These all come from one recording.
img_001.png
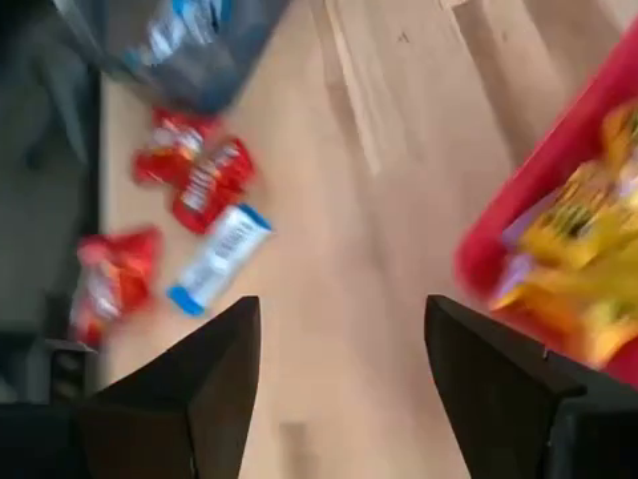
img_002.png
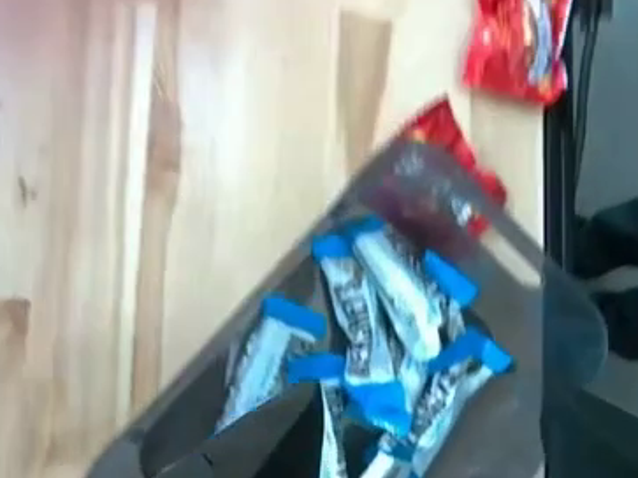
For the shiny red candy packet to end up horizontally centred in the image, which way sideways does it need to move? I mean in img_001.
right
